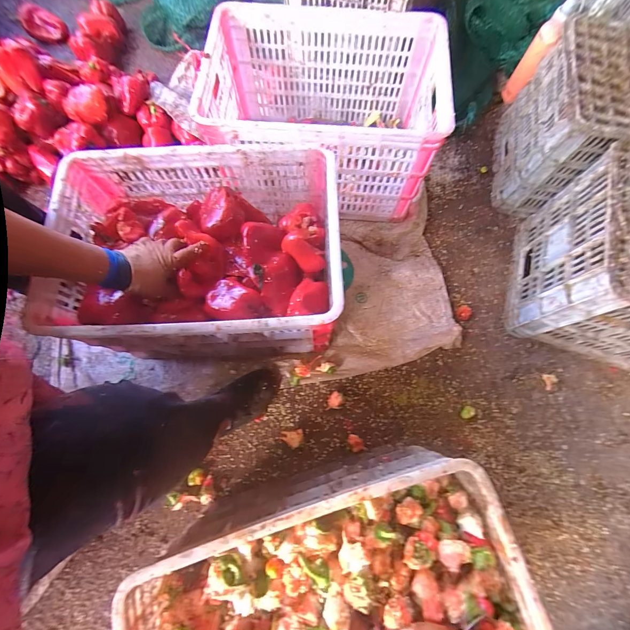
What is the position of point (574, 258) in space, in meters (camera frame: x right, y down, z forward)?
(0.520, -0.113, 0.606)

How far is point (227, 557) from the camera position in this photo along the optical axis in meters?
0.421

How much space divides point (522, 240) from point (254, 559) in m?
0.920

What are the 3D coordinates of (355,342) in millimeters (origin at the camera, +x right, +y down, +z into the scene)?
(100, 69, 751)

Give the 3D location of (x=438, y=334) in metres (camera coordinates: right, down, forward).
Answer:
(0.295, 0.046, 0.724)

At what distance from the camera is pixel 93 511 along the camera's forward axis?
0.255m

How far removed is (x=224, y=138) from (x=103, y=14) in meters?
0.834

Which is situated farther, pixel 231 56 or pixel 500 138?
pixel 500 138

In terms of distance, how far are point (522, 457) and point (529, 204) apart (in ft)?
2.133

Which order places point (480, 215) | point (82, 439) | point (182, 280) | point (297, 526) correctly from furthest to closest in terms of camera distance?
point (480, 215) > point (182, 280) > point (297, 526) > point (82, 439)

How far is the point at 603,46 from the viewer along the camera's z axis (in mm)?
684

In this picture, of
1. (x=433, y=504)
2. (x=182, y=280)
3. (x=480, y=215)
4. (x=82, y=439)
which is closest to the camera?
(x=82, y=439)

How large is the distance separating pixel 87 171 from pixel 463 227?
0.896 meters

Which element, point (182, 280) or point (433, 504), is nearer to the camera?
point (433, 504)

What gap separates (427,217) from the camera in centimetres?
84.7

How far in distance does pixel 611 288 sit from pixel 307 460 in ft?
2.156

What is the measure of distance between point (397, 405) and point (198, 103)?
2.507 ft

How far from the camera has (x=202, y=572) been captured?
0.457 meters

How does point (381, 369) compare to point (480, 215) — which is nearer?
point (381, 369)

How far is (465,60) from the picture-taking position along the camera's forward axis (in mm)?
1041

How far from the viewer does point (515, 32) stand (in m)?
0.983

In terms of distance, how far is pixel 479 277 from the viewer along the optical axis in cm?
80.7

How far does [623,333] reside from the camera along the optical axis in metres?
0.611
